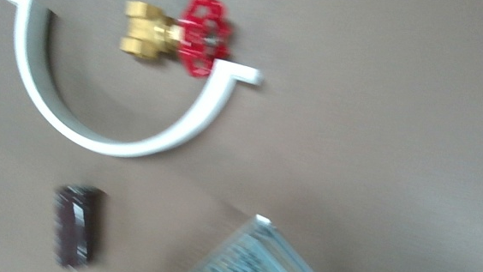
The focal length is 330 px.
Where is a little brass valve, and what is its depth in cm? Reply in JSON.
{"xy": [199, 35], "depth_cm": 20.6}
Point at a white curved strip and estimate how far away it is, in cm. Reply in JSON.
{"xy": [31, 15], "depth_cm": 24.2}
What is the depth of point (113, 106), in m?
0.261
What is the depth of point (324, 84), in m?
0.235
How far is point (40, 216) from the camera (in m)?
0.284
